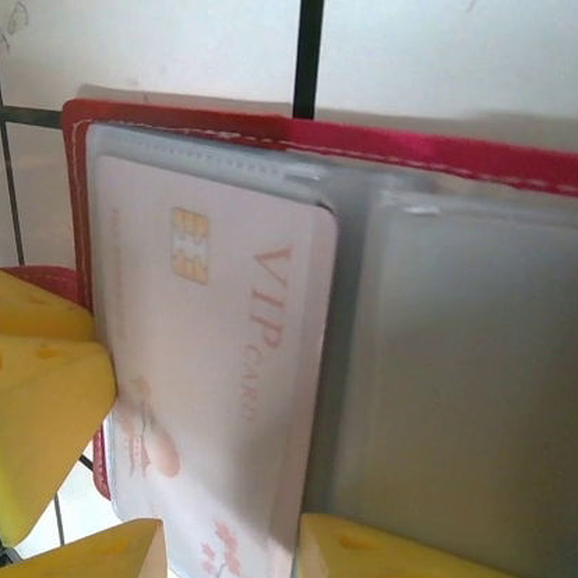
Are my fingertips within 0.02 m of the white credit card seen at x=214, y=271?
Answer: No
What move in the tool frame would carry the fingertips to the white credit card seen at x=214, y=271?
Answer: 0.003 m to the left, 0.042 m up, 0.018 m forward
